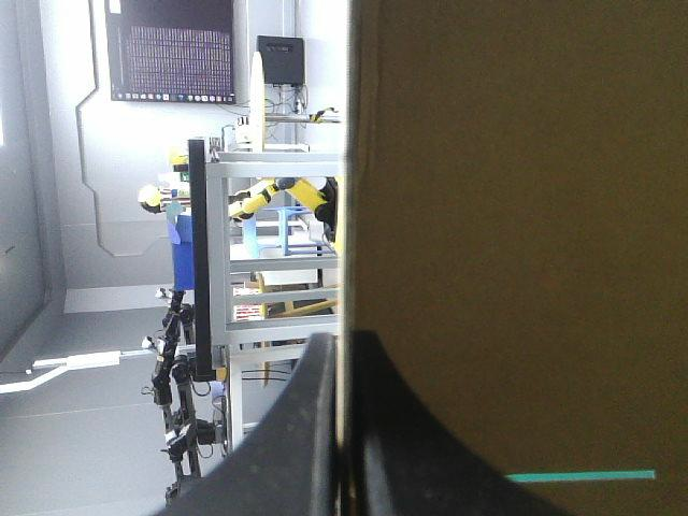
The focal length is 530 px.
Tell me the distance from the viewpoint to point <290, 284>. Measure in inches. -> 123.0 in
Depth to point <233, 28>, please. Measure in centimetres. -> 446.8 cm
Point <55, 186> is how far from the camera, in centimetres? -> 453.1 cm
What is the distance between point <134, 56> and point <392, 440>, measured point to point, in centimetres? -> 484.3 cm
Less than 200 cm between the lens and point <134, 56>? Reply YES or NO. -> NO
